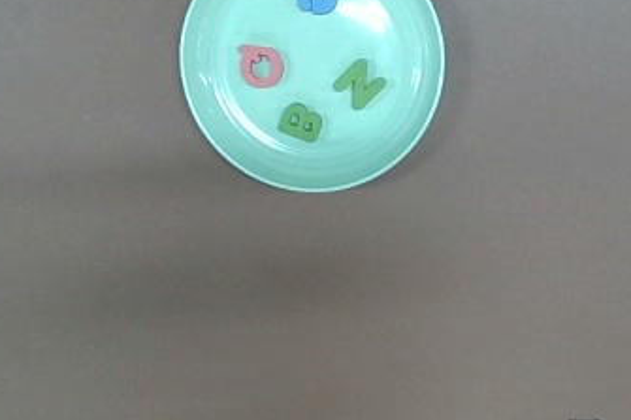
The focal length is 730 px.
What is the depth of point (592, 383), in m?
0.610
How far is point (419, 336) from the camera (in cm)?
60.5
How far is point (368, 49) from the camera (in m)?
0.564
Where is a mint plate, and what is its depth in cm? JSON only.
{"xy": [217, 102], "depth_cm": 56.3}
